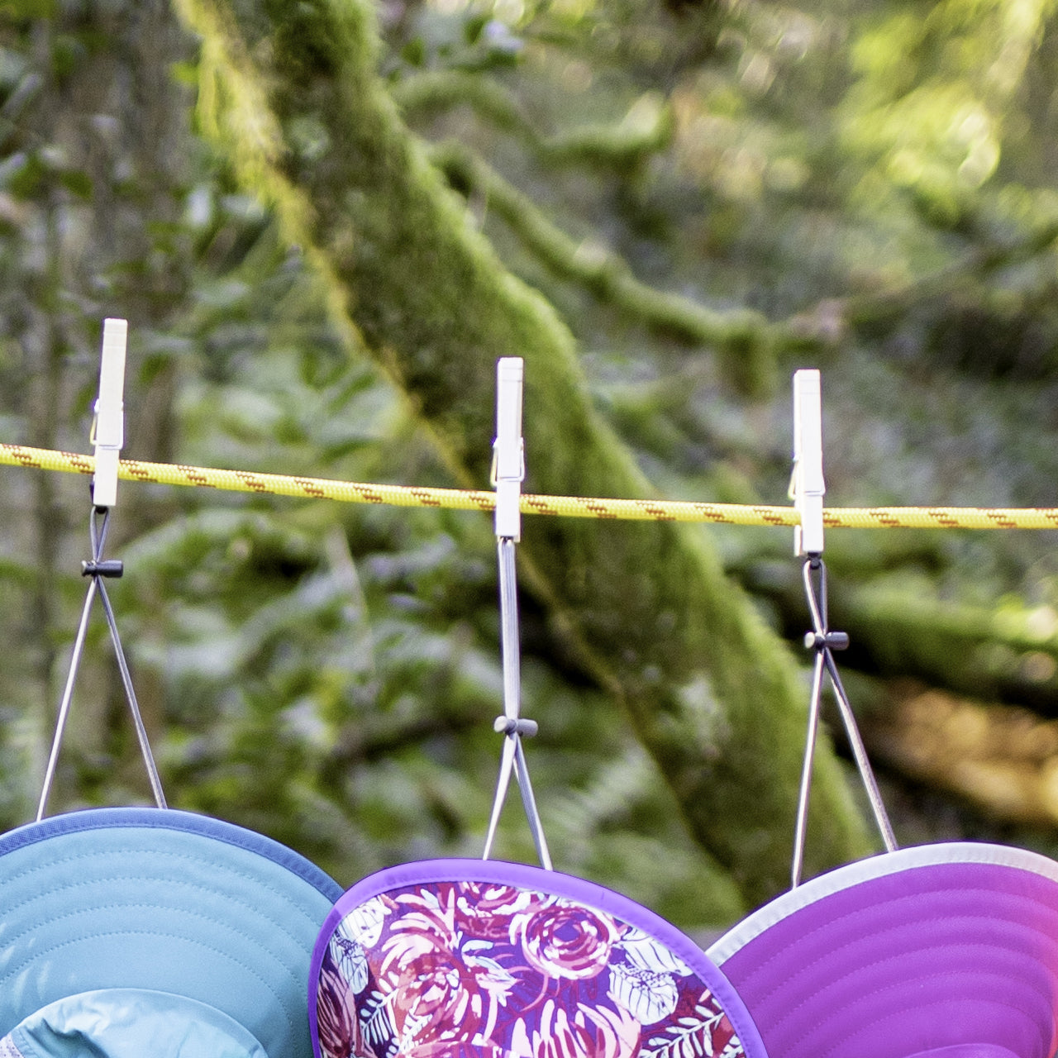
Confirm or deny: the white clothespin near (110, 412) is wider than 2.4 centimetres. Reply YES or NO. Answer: NO
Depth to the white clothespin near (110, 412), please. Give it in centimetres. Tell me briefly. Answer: Roughly 60.8 centimetres from the viewpoint.
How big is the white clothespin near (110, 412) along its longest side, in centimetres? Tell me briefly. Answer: Roughly 7.4 centimetres at its longest.
